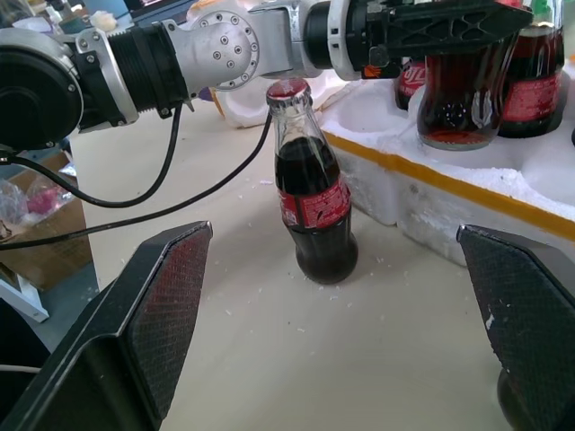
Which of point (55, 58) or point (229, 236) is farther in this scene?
point (229, 236)

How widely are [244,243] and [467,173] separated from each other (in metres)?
0.23

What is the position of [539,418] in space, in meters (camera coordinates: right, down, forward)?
(0.047, 0.038, 0.065)

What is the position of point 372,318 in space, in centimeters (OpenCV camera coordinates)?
(7.3, 8.5, 29.2)

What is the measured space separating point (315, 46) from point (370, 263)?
7.55 inches

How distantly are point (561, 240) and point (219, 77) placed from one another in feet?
0.79

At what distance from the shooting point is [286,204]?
264 millimetres

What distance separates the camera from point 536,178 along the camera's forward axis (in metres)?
0.25

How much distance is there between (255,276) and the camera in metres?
0.35

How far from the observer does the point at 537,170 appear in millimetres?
256

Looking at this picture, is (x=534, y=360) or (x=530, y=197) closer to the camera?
(x=534, y=360)

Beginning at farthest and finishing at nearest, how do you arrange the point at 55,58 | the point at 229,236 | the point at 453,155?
the point at 229,236 > the point at 453,155 > the point at 55,58

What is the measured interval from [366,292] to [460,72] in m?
0.18

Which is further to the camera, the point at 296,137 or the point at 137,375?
the point at 296,137

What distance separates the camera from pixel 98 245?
1.436ft

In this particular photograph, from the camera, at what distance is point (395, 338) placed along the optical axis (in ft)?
0.90

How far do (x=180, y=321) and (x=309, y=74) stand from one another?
0.797 ft

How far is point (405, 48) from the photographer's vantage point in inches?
8.53

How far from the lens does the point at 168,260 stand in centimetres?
7.2

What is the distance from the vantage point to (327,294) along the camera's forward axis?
0.32 meters

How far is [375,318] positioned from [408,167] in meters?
0.12

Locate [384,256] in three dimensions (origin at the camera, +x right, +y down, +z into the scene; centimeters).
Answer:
(9.4, 3.8, 33.1)

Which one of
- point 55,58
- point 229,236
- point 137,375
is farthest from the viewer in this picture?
point 229,236
